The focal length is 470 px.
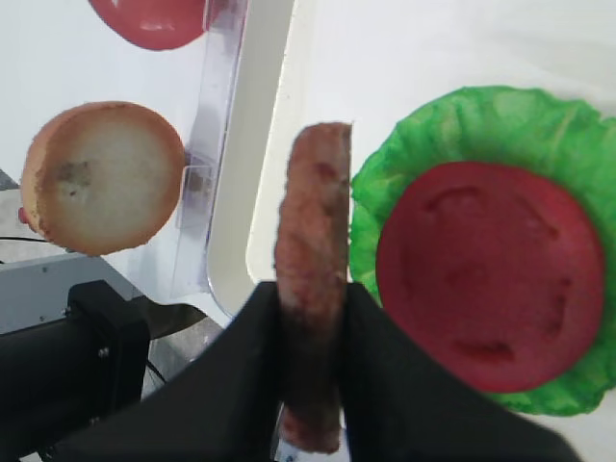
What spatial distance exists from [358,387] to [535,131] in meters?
0.113

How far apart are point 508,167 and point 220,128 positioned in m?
0.178

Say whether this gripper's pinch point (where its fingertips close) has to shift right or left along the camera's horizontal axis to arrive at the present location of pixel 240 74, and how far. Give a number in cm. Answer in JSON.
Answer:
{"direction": "left", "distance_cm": 3.6}

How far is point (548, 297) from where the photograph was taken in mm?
152

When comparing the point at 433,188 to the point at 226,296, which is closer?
the point at 433,188

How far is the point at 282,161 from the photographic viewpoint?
0.267 metres

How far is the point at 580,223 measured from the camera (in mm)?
145

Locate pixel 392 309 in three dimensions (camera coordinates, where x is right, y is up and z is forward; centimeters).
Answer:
(3.3, -3.8, 19.3)

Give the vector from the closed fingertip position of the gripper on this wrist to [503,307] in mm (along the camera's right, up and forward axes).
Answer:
(67, -6, 41)

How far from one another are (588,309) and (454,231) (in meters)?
0.048

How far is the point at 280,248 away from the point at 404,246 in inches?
3.64

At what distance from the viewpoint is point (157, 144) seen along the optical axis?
0.290 m

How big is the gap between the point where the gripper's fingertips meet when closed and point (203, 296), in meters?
0.218

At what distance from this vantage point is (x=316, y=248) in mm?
102

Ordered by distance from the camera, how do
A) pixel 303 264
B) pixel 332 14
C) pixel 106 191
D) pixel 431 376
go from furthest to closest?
pixel 106 191
pixel 332 14
pixel 303 264
pixel 431 376

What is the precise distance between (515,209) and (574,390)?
6.4 centimetres

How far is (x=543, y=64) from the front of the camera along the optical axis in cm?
17.5

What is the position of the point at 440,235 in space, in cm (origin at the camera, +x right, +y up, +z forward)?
(4.8, -0.7, 17.6)

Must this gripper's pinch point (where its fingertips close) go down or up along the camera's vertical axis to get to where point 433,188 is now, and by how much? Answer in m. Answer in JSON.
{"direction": "up", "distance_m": 0.036}

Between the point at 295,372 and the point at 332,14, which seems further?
the point at 332,14

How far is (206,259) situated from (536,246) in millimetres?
186

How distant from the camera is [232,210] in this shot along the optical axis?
10.99 inches

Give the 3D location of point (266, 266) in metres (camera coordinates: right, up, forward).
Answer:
(-0.027, -0.031, 0.288)

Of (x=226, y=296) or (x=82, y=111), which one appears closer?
(x=82, y=111)

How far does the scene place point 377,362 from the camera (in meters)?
0.080

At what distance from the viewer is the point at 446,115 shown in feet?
0.581

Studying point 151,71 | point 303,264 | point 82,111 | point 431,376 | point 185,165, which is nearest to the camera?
point 431,376
